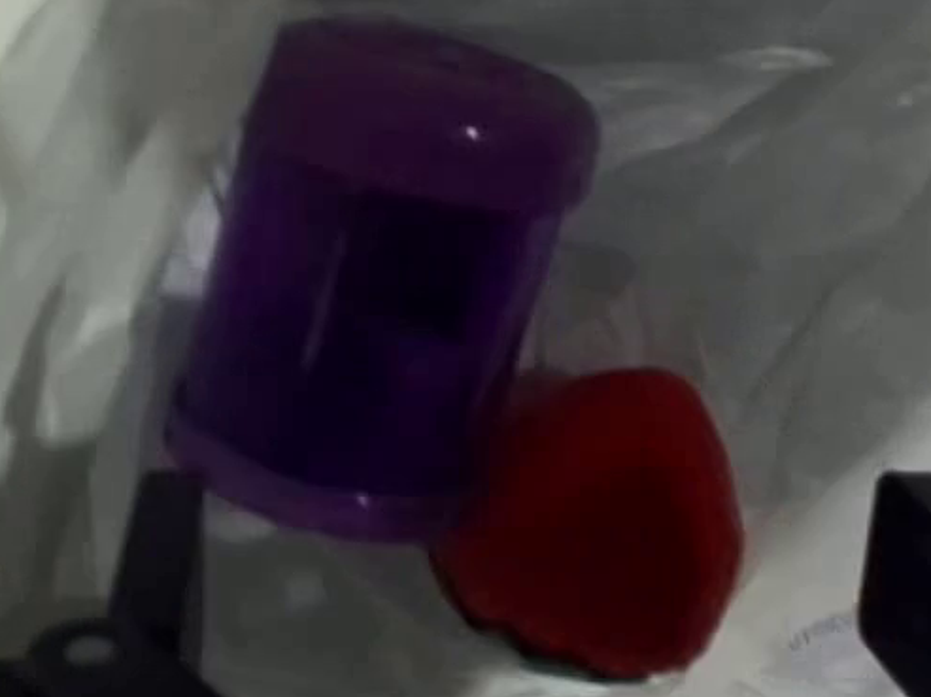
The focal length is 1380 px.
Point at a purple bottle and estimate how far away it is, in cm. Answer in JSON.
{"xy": [416, 163], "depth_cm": 15.9}
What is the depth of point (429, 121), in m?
0.159
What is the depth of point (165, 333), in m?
0.190
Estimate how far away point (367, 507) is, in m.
0.176
